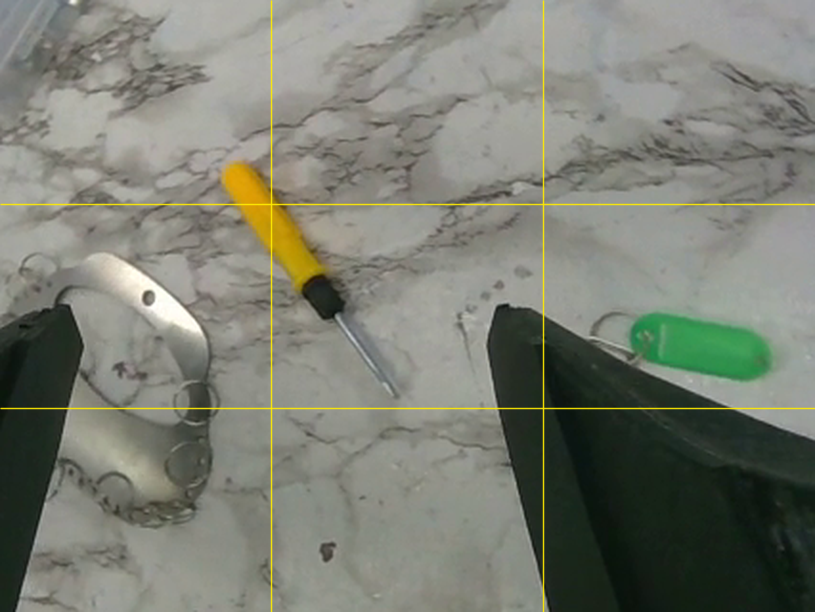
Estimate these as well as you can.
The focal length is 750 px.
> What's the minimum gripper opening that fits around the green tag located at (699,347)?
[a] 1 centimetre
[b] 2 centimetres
b
